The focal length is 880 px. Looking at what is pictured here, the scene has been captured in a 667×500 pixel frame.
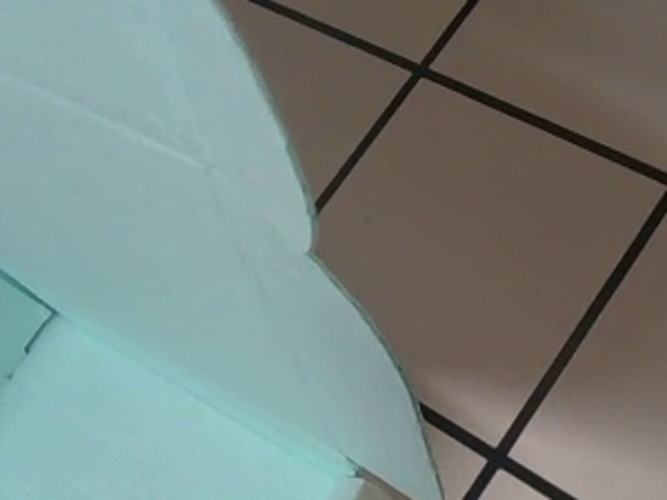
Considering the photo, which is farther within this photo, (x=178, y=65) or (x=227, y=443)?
(x=227, y=443)

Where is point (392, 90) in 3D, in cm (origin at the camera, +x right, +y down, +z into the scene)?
(2.1, -5.5, 31.3)

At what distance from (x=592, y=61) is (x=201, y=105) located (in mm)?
202

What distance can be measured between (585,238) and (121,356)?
0.16 m

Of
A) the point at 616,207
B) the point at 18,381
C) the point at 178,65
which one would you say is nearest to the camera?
the point at 178,65

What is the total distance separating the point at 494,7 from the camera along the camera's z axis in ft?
1.03

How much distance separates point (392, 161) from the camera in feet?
0.98

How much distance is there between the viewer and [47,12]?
0.13 m

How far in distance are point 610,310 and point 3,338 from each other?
197 mm

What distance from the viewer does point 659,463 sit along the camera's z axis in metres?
0.22

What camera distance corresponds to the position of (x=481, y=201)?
281 millimetres

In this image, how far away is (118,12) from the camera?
0.12 metres

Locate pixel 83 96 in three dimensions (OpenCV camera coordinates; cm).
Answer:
(-3.7, -2.2, 14.2)

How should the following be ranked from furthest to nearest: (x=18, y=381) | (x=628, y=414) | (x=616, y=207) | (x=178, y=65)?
(x=18, y=381)
(x=616, y=207)
(x=628, y=414)
(x=178, y=65)

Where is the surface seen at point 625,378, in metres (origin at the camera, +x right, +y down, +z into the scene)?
(0.082, 0.036, 0.238)

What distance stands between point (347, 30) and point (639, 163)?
0.12 meters

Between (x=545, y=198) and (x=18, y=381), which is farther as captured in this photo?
(x=18, y=381)

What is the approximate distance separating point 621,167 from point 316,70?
0.12 meters

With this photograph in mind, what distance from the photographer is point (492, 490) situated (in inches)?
9.30

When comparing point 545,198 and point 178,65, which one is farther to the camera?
point 545,198

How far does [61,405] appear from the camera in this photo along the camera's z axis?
29.9 centimetres

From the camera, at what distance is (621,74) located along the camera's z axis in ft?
0.93

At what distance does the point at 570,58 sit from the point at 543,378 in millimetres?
113
